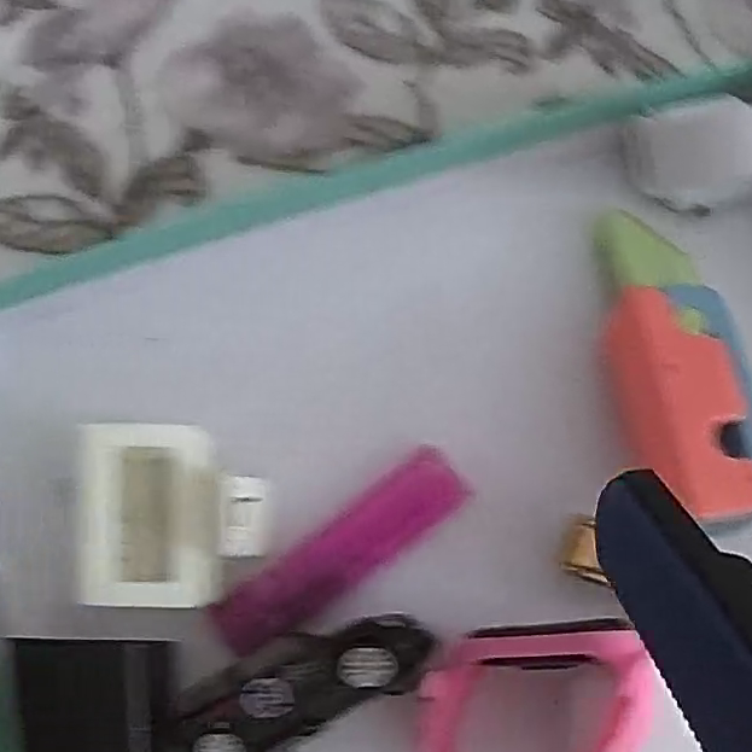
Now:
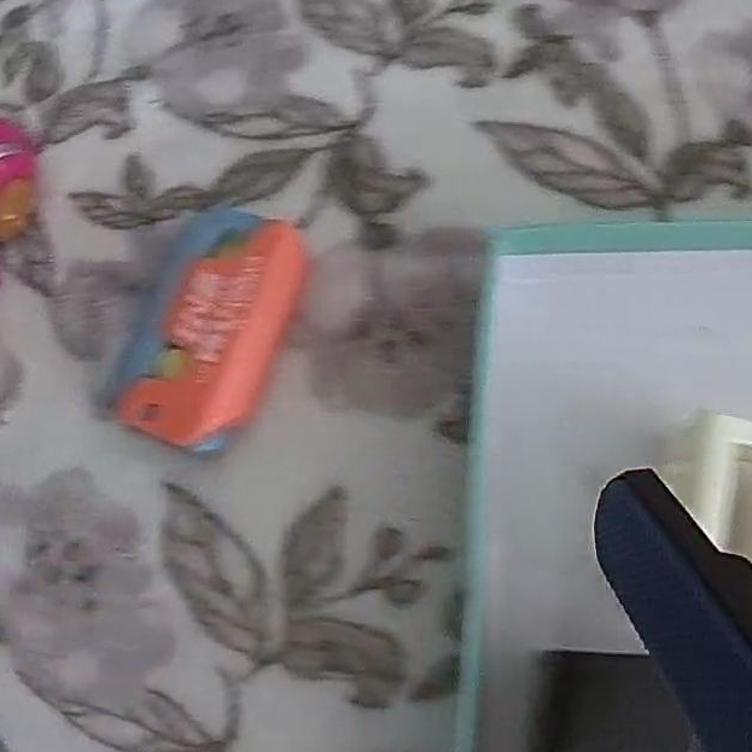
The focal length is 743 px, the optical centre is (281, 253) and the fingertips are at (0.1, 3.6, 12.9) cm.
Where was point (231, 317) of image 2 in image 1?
out of view
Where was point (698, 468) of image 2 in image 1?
[82, 478]
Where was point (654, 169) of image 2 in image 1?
[109, 203]
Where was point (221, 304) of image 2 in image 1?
out of view
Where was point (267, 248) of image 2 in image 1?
out of view
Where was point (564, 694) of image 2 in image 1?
[22, 675]
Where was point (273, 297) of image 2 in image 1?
out of view
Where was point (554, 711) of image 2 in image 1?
[21, 690]
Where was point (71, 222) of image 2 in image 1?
out of view
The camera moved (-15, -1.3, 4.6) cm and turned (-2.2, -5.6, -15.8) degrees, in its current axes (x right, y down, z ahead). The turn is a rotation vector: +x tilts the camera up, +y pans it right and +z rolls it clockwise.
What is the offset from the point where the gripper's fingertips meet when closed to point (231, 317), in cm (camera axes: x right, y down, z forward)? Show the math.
In image 1: out of view, so can't triangulate
Depth by eye ≈ 20.3 cm
Right of the camera = (x - centre x) * depth / focal length = (231 - 281) * 20.3 / 743 = -1.4 cm
Down from the camera = (y - centre y) * depth / focal length = (317 - 253) * 20.3 / 743 = 1.7 cm
Offset = (right, down, depth) - fingertips = (-1.4, 1.7, 20.3) - (0.1, 3.6, 12.9) = (-1.5, -1.9, 7.4) cm
Between the fingers? no
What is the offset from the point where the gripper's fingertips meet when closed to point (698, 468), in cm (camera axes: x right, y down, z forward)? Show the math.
In image 1: (82, 478)
Lens distortion: too large to triangulate
Depth by eye ≈ 15.4 cm
Right of the camera ≈ 10.1 cm
Down from the camera ≈ 5.2 cm
Offset = (right, down, depth) - fingertips = (10.1, 5.2, 15.4) - (0.1, 3.6, 12.9) = (10.0, 1.6, 2.5) cm
Between the fingers? no
